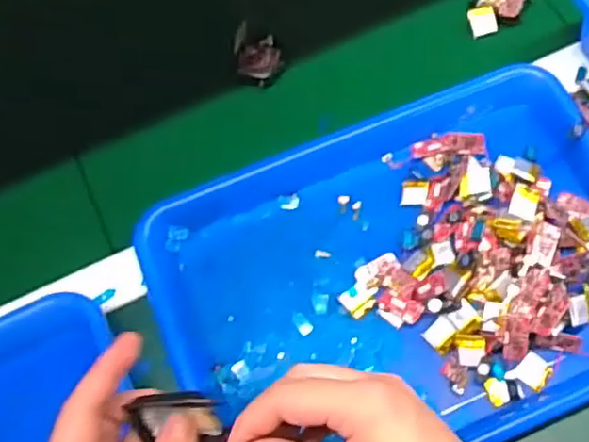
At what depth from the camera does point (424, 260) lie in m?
0.429

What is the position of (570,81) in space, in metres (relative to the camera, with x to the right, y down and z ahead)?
(0.219, -0.111, 0.486)

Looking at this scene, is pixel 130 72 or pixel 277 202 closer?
pixel 277 202

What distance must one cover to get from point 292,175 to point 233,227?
0.058m

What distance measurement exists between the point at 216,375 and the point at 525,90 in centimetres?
30.3

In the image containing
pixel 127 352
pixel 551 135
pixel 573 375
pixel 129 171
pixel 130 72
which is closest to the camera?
pixel 127 352

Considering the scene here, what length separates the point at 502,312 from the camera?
0.387 meters

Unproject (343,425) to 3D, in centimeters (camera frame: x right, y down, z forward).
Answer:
(2.2, 9.2, 27.4)

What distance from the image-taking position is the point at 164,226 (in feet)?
1.549

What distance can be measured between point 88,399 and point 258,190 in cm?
21.3

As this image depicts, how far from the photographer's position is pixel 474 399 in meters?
0.385

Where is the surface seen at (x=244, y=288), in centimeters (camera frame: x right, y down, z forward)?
(-3.4, 5.1, 47.7)

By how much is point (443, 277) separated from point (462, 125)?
0.434 ft

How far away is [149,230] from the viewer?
0.466 metres

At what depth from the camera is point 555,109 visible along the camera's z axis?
1.493 ft

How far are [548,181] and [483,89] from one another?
0.085 m

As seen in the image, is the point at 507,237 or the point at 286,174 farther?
the point at 286,174

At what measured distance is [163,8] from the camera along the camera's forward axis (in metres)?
1.248

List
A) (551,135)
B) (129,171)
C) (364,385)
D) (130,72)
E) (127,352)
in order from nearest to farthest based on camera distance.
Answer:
1. (364,385)
2. (127,352)
3. (551,135)
4. (129,171)
5. (130,72)

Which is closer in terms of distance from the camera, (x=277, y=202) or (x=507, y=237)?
(x=507, y=237)

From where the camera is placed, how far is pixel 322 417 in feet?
0.911

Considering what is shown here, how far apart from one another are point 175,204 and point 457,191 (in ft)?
0.651

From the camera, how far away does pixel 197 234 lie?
0.483 meters
